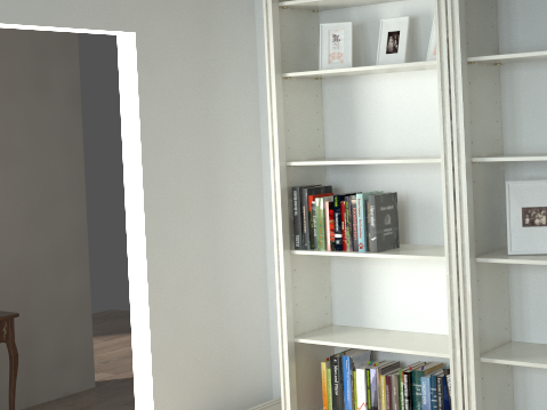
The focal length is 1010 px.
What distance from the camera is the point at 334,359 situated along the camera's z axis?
473cm

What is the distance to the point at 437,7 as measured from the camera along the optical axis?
4036 millimetres

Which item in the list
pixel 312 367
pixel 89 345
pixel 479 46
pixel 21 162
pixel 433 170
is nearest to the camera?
pixel 479 46

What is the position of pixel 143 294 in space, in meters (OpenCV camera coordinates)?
(-0.58, 0.39, 4.64)

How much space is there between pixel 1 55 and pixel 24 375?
1.85 meters

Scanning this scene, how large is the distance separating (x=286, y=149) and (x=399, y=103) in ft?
1.86

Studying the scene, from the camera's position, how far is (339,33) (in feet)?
15.2

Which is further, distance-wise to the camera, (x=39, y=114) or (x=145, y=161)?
(x=39, y=114)

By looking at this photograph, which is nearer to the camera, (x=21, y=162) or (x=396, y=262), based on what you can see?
(x=396, y=262)

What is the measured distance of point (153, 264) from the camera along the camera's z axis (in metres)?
4.64

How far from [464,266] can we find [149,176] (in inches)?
58.3

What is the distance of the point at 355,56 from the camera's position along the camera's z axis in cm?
478

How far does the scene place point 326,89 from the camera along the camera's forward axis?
491 centimetres

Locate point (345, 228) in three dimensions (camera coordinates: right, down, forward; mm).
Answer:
(324, 107, 4553)

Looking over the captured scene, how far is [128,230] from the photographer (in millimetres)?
4669

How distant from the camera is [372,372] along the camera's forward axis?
4601mm

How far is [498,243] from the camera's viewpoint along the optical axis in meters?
4.29

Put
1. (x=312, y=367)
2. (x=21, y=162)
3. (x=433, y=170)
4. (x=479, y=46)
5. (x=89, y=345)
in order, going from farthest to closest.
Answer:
(x=89, y=345) → (x=21, y=162) → (x=312, y=367) → (x=433, y=170) → (x=479, y=46)

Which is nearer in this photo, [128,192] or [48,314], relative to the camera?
[128,192]

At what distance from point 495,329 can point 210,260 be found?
1424 mm

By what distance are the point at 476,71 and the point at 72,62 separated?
302cm

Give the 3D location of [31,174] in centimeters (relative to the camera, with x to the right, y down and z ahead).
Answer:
(-141, -19, 611)

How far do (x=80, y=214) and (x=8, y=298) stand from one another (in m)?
0.69
